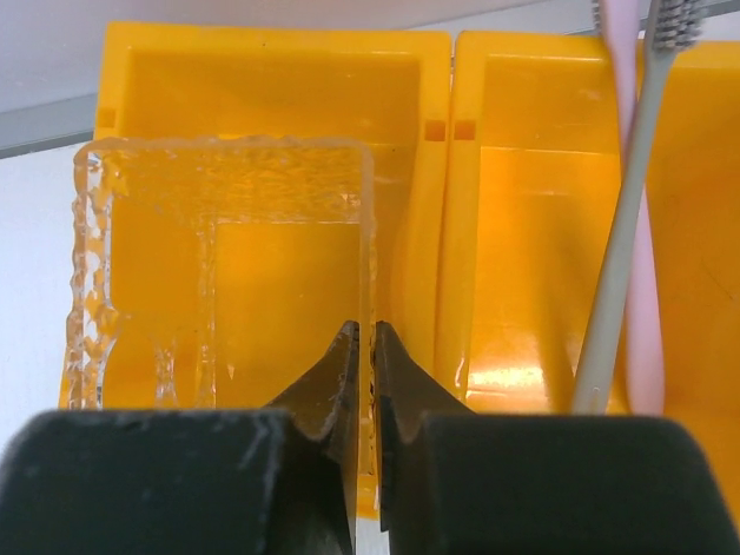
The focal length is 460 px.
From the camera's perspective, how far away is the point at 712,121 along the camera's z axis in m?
0.16

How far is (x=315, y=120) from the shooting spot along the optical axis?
0.599ft

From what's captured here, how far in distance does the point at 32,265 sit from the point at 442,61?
22.3cm

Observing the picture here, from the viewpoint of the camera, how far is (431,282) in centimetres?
14.3

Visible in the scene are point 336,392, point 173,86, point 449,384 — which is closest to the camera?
point 336,392

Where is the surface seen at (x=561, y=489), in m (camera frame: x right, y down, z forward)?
(0.013, 0.014, 0.031)

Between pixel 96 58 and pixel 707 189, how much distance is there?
0.899 feet

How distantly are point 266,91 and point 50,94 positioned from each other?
15.1cm

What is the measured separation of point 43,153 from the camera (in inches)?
9.43

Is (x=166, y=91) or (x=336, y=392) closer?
(x=336, y=392)

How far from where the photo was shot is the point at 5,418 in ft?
0.74

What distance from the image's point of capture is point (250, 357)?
0.710ft

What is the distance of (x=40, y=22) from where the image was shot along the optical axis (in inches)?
7.60

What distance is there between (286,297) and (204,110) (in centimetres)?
8.8

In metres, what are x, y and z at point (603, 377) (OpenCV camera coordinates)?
(0.093, 0.040, 0.181)

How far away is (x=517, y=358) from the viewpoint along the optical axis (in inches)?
8.27

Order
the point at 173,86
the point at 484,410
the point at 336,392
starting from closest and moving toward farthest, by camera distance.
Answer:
the point at 336,392 < the point at 173,86 < the point at 484,410

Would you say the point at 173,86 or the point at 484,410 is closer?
the point at 173,86

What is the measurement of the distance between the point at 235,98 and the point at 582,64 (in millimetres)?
122

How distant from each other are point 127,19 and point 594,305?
22.9 cm

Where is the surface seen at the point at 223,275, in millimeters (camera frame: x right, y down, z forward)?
(-70, -1, 220)

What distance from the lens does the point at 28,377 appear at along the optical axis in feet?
0.75
